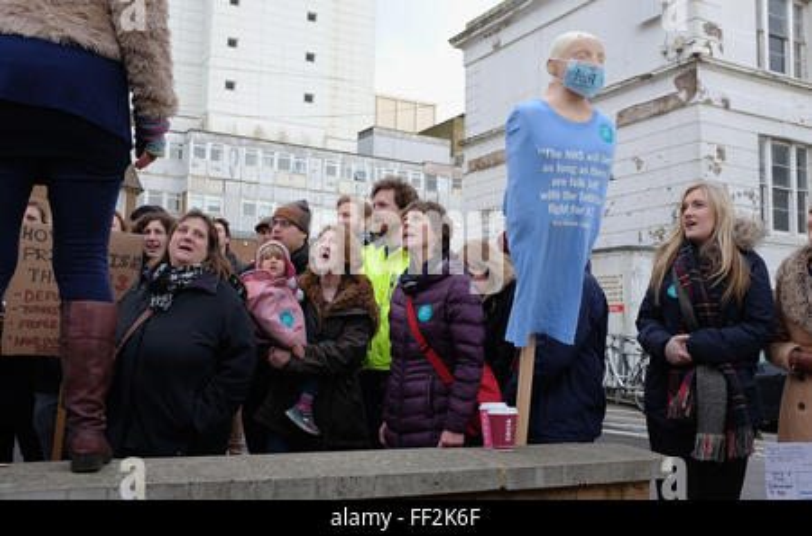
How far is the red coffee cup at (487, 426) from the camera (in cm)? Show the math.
Endpoints: (493, 402), (493, 448)
True size ≈ 18.5 cm
Size in the image = 448 - 402 = 46 px
Focal length ≈ 730 px
Depth = focal length * true size / size in the image = 730 * 18.5 / 46 = 293.6 cm
